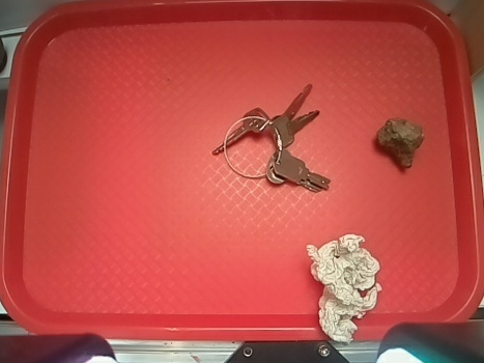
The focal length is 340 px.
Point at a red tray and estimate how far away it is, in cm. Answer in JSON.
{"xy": [233, 326], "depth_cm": 27.0}
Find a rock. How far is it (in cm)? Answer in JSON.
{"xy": [399, 138], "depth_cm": 27.9}
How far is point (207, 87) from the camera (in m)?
0.304
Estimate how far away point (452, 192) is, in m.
0.290
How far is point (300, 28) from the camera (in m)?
0.309
